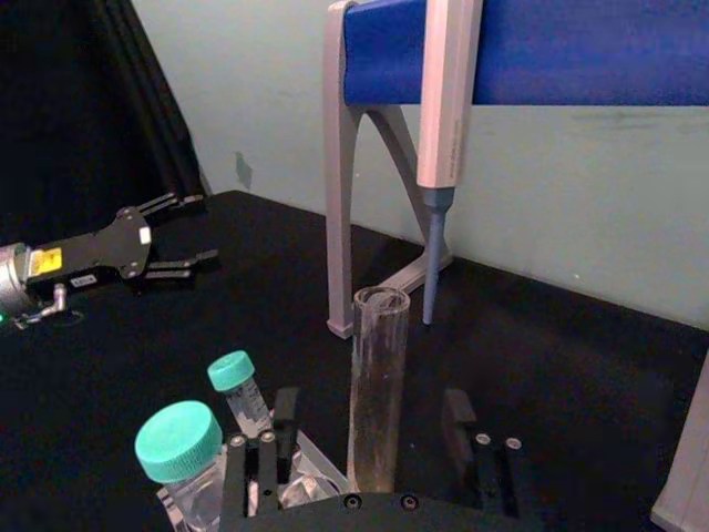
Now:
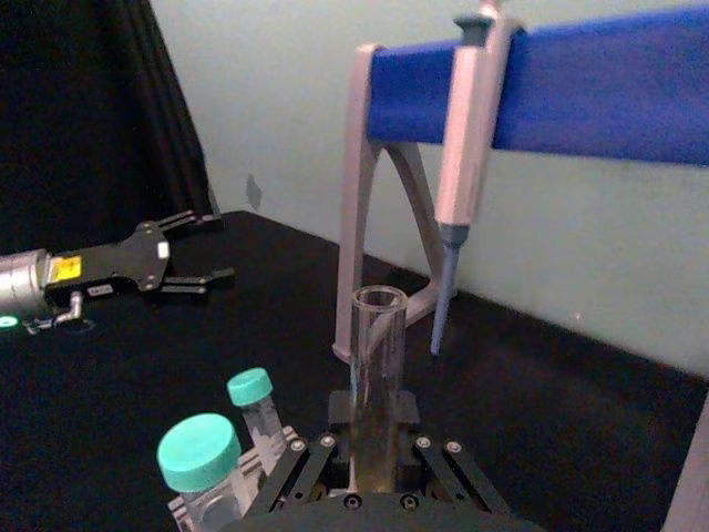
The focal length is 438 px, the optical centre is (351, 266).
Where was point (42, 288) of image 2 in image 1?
[23, 283]
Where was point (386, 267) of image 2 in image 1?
[376, 237]
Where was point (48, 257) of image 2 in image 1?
[28, 251]
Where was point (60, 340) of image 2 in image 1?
[50, 333]
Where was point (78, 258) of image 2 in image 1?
[58, 250]
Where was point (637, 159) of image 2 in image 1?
[628, 104]
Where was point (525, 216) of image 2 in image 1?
[517, 177]
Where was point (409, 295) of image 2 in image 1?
[403, 267]
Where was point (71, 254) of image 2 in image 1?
[51, 246]
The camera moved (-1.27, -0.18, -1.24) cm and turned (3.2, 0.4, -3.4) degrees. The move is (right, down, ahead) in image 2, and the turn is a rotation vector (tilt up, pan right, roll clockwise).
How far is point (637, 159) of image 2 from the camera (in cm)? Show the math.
In image 1: (628, 104)
Lens distortion: small
With the camera's turn undone = (628, 104) rotated by (-3.2, -0.4, 3.4) degrees = (627, 148)
Parallax in y = 148 - 159 = -11 px
Pixels from centre = 148 - 266 = -118 px
Depth = (focal length × move down - pixels from centre × move ahead) / parallax = (438 × (-0.18) - (-118) × (-1.24)) / (-11) = (-78.84 - 146.32) / (-11) = -225.16 / (-11) = 20.5 cm
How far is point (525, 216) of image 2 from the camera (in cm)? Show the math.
In image 1: (517, 177)
Lens distortion: small
With the camera's turn undone = (517, 177) rotated by (-3.2, -0.4, 3.4) degrees = (516, 212)
Parallax in x = 516 - 525 = -9 px, too small to triangulate
Depth by eye ≈ 41.7 cm
